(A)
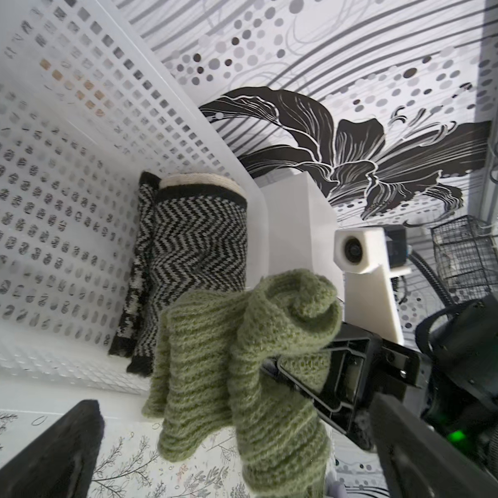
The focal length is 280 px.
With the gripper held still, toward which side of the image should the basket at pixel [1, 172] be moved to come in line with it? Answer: Right.
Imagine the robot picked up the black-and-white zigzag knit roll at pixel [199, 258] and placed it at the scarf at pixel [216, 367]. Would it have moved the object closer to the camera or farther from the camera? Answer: Closer.
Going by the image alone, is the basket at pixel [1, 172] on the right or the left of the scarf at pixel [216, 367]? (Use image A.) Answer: Left.
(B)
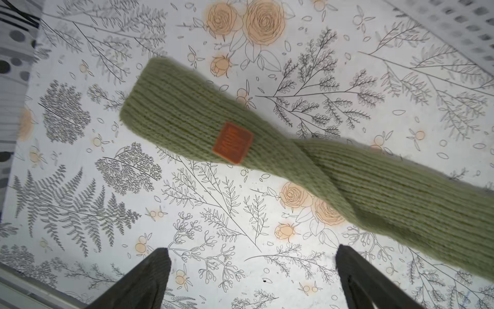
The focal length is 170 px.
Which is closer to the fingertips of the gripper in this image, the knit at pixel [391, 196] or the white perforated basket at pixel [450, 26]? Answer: The knit.
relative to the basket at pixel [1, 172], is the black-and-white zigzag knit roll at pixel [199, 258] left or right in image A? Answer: Right.
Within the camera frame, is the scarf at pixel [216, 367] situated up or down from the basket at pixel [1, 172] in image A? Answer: Down.
